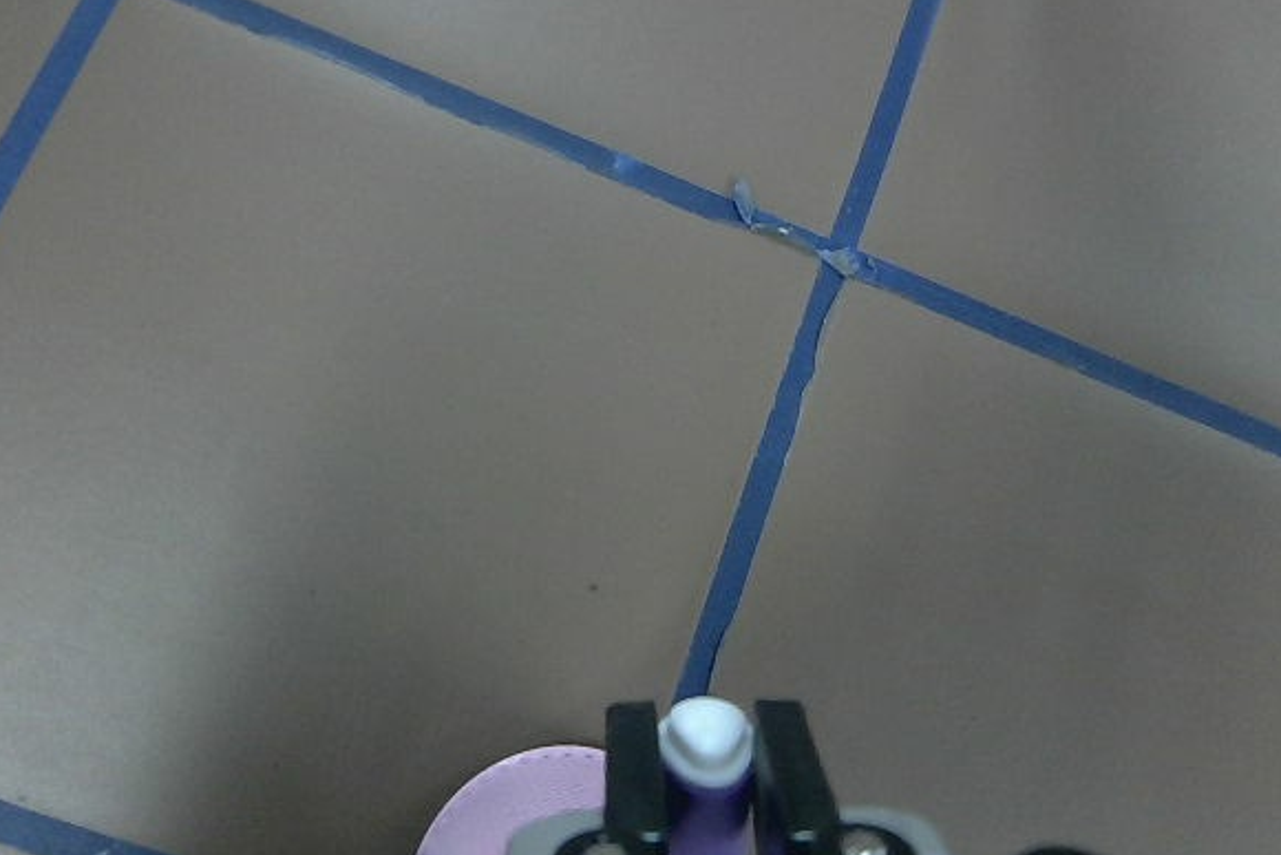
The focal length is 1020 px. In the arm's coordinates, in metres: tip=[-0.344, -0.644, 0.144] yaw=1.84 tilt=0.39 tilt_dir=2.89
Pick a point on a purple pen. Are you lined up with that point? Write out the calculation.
Purple pen: pixel (705, 838)
Spot straight below the gripper: (703, 766)
Offset right in the image ≈ -0.001 m
Offset up in the image ≈ -0.009 m
Image right, in the arm's axes = (cos(yaw), sin(yaw)) = (cos(1.84), sin(1.84)) = (-0.266, 0.964)
Image up, in the arm's axes = (-sin(yaw), cos(yaw)) = (-0.964, -0.266)
Move = offset right × image right + offset up × image up = -0.001 × (-0.266, 0.964) + (-0.009) × (-0.964, -0.266) = (0.009, 0.001) m
New position = tip + move = (-0.344, -0.644) + (0.009, 0.001) = (-0.335, -0.643) m
Length of the move = √(0.009² + 0.001²) = 0.009 m
Lined up (within 0.02 m)? 0.009 < 0.02, so yes
